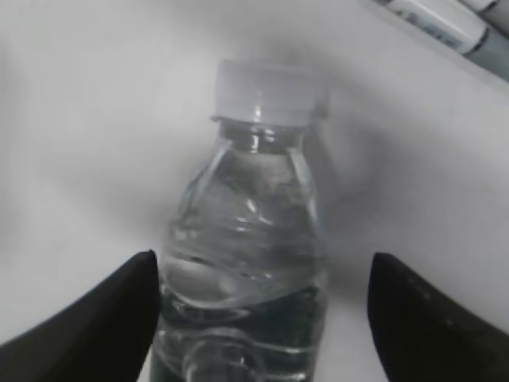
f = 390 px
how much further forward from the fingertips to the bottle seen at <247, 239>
Approximately 2.2 centimetres.
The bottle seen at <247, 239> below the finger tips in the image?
No.
